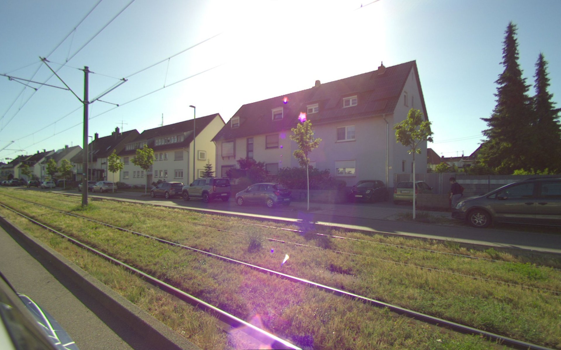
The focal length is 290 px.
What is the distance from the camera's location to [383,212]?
1421 cm

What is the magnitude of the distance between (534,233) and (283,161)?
21.8m

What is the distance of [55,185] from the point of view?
6348 centimetres

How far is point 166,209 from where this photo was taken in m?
14.7

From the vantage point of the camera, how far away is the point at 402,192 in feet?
58.0

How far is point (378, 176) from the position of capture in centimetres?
2276

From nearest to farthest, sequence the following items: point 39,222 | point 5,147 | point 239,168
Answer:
point 39,222, point 239,168, point 5,147

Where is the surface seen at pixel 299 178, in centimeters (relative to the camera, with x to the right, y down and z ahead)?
(174, 35, 2217)

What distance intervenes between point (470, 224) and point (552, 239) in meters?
2.80

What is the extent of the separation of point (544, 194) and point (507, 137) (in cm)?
1647

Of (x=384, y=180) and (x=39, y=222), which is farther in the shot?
(x=384, y=180)

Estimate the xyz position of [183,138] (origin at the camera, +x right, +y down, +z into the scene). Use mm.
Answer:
(-13516, -5001, 42411)

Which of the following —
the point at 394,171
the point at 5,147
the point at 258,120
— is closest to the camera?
the point at 394,171

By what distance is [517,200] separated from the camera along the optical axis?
9401 mm

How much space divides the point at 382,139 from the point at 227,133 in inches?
760

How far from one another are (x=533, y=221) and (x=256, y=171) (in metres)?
18.3

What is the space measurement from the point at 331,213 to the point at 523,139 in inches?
701

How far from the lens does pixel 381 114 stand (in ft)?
72.3

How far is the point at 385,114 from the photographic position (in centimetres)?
2190

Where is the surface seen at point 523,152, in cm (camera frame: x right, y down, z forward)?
(1849, -161, 2181)

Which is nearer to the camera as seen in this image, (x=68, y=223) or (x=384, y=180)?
(x=68, y=223)

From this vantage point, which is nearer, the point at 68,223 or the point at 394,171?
the point at 68,223

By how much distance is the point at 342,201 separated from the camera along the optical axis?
64.9ft
